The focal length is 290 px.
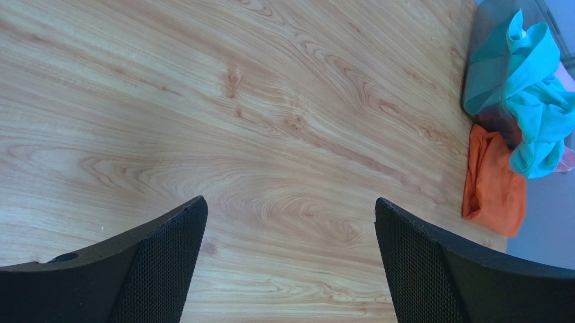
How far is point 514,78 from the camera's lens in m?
0.494

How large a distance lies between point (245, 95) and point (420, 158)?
1.113 ft

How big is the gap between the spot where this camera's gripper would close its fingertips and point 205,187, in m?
0.163

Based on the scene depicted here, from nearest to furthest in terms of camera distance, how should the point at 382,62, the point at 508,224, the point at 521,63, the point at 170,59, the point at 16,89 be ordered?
the point at 16,89, the point at 170,59, the point at 382,62, the point at 521,63, the point at 508,224

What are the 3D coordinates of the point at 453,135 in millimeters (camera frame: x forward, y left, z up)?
(569, -317, 56)

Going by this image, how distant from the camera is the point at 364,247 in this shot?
0.420 meters

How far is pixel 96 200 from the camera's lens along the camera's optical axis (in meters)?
0.236

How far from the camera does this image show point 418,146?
1.644 feet

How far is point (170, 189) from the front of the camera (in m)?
0.269

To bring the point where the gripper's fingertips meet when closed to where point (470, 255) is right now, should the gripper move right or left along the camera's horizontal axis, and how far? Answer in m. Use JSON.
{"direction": "right", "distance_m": 0.047}

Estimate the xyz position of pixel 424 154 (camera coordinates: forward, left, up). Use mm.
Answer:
(512, -235, 18)

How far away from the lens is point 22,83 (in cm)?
21.1

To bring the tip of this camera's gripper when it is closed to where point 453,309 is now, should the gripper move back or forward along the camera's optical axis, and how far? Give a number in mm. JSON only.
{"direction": "back", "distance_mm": 74}

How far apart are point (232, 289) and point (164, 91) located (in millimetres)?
208

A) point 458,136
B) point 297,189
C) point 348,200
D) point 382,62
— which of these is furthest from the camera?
point 458,136

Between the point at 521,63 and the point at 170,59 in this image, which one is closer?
the point at 170,59

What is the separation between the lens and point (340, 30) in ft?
1.301

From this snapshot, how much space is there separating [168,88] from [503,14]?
66.9 centimetres

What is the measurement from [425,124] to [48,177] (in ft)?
1.704

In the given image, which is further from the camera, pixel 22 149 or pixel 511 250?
pixel 511 250

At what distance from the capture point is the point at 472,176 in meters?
0.592

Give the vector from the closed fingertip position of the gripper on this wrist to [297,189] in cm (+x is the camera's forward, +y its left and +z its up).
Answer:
(20.3, -0.8, -1.1)

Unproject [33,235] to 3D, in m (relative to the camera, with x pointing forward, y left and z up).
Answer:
(0.214, 0.191, -0.053)

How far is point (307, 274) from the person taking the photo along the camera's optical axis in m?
0.361

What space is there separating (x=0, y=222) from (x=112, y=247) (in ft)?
0.649

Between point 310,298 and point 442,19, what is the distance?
1.809 ft

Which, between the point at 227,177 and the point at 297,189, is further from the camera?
the point at 297,189
